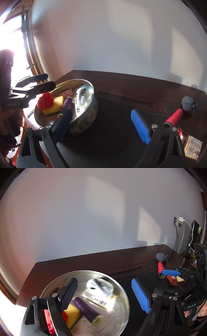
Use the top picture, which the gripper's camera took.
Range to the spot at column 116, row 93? 35.3 cm
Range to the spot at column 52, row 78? 110.2 cm
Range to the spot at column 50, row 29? 56.5 cm
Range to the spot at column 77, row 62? 66.3 cm
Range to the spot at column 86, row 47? 51.5 cm
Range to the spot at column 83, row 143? 18.1 cm
